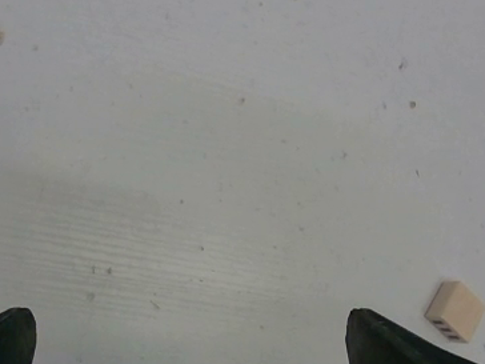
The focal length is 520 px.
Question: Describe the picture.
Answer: A pale, speckled surface seen from above, with a small tan block near the lower right and dark gripper fingers at the bottom edge.

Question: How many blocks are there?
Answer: Just one.

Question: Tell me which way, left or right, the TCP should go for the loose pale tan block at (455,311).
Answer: right

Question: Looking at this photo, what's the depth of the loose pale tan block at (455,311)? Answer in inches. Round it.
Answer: 14 in

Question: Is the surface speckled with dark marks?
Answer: Yes, small dark specks are scattered across it.

